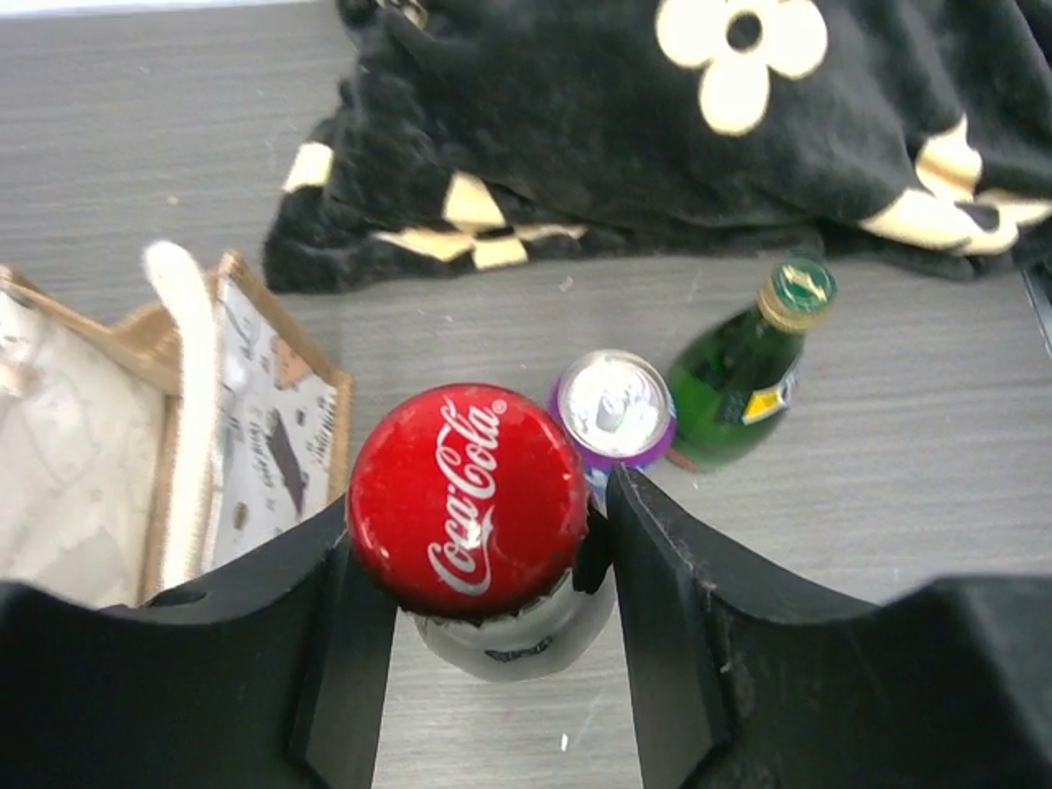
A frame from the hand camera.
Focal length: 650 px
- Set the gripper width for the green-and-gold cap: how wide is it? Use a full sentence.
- The real width of the green-and-gold cap is roughly 2.5 cm.
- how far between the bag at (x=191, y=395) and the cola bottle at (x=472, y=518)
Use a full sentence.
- distance from the bag at (x=191, y=395) to the cola bottle at (x=472, y=518) is roughly 13.5 cm
